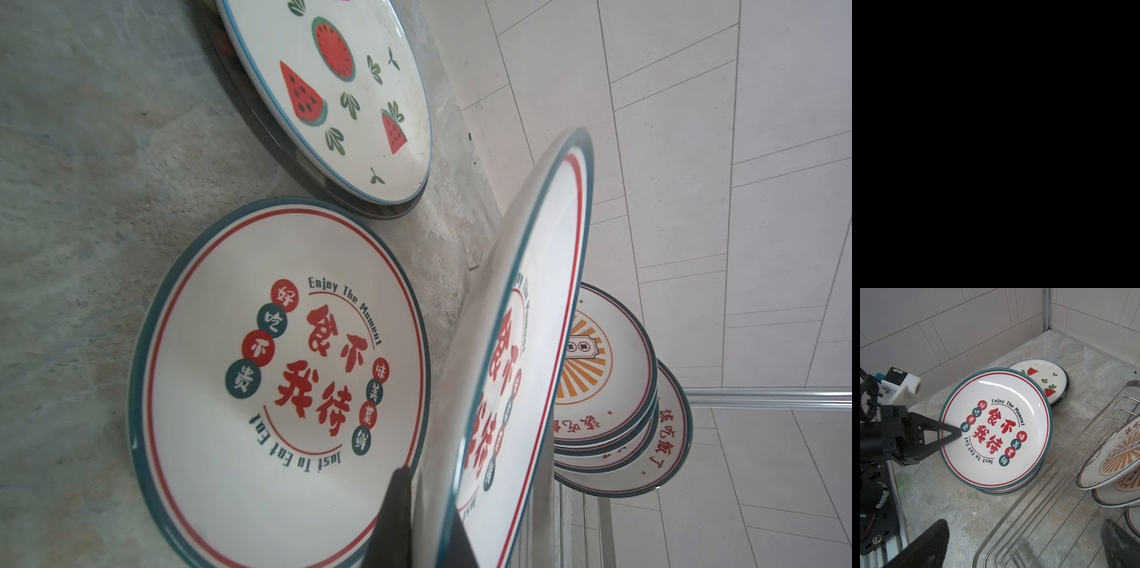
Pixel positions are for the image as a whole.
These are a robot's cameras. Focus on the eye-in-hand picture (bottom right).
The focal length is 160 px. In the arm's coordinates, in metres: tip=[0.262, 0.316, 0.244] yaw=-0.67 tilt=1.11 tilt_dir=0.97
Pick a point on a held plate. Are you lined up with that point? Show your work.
Held plate: pixel (996, 428)
Going straight down, the gripper lands at: (1036, 551)
Error right in the image: about -0.055 m
Error up in the image: about 0.167 m
Image right, in the arm's axes = (cos(yaw), sin(yaw)) = (cos(-0.67), sin(-0.67)) = (0.784, -0.621)
Image up, in the arm's axes = (-sin(yaw), cos(yaw)) = (0.621, 0.784)
Move = error right * image right + error up * image up = -0.055 * (0.784, -0.621) + 0.167 * (0.621, 0.784) = (0.061, 0.165) m
New position = tip + move = (0.262, 0.316) + (0.061, 0.165) = (0.323, 0.481) m
Distance to move = sqrt(0.061^2 + 0.165^2) = 0.176 m
Lined up (within 0.02 m)? 0.176 >= 0.02, so no
